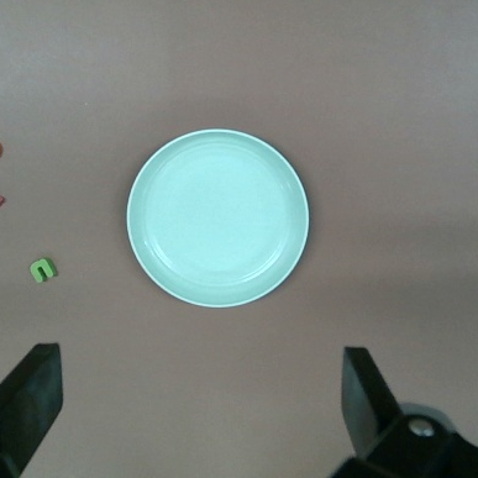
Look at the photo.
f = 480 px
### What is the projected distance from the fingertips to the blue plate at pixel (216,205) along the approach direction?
0.378 m

